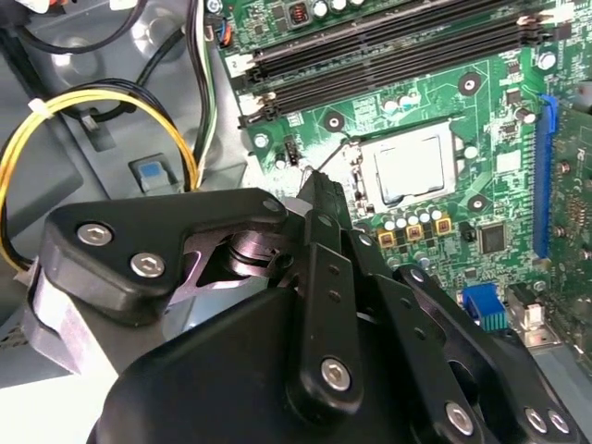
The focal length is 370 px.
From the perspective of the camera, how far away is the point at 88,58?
20.8 cm

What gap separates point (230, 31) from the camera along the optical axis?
0.188m

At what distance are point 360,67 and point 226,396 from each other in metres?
0.176

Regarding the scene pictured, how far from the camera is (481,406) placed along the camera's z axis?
0.293 feet

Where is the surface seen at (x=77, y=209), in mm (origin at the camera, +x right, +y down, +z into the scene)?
(-46, -2, 76)

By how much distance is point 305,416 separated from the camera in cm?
6.1

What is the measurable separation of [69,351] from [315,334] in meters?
0.051

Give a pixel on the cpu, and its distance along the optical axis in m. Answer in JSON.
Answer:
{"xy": [413, 166], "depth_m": 0.215}

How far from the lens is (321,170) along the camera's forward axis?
0.225 m

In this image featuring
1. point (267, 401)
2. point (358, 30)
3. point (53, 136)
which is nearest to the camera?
point (267, 401)

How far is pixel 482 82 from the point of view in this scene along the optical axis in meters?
0.197

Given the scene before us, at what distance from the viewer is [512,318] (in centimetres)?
25.7

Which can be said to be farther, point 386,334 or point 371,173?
point 371,173

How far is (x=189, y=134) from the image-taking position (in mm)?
226

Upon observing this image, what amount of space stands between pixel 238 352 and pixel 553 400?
79mm

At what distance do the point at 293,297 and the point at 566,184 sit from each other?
0.186 metres

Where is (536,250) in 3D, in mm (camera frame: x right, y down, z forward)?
(161, 20, 241)

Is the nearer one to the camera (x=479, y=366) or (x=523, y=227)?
(x=479, y=366)
